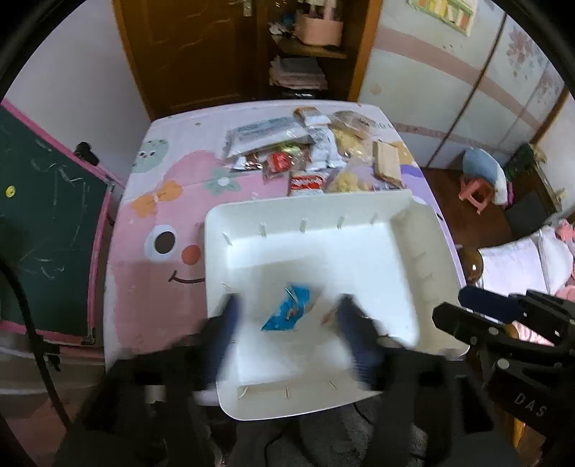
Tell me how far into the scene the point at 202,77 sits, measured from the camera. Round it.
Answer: Approx. 110 cm.
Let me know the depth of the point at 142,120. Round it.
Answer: Approx. 114 cm.
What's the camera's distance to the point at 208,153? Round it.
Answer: Approx. 41 cm.
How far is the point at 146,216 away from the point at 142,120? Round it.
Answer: Approx. 138 cm.
